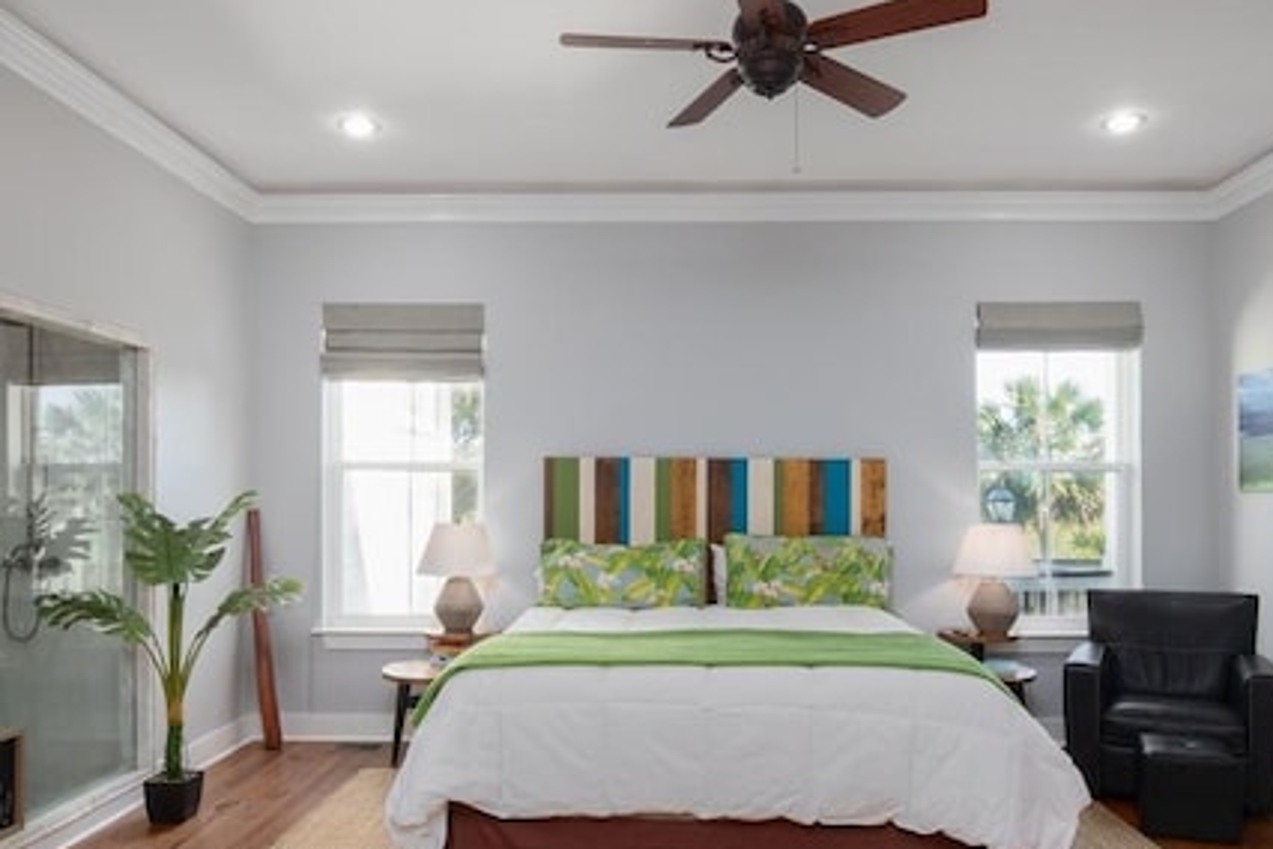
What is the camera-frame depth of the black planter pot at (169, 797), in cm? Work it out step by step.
Edge pixels: (143, 797), (202, 797)
Physical size parallel to the image plane ~ 22.8 cm
Size in the image = 202 - 143 = 59 px
Focal length ~ 920 px
Depth = focal length * physical size / size in the image = 920 * 22.8 / 59 = 355.5 cm
